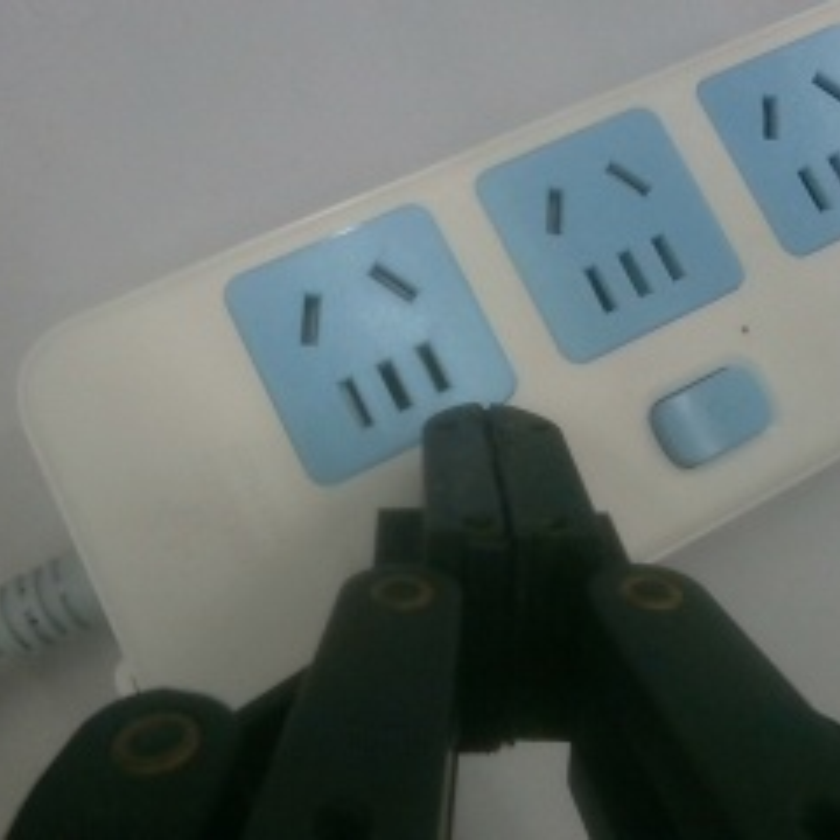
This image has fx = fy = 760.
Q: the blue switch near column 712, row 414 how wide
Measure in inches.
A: 0.5
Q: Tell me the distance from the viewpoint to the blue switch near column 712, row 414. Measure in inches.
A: 4.6
